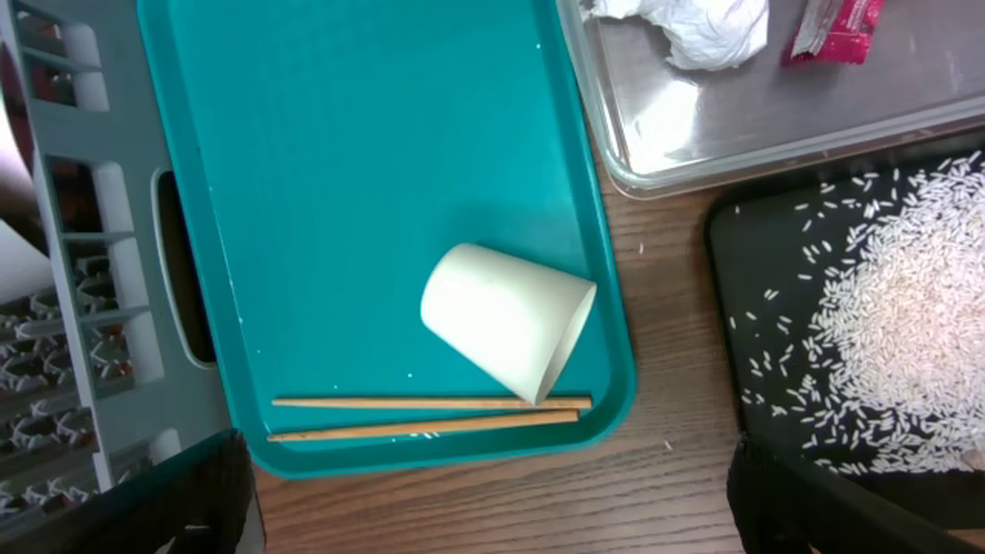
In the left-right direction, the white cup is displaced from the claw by 0.7 centimeters to the right.
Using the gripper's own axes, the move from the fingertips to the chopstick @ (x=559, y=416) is 4.4 centimeters to the right, 14.6 centimeters down and 18.4 centimeters forward.
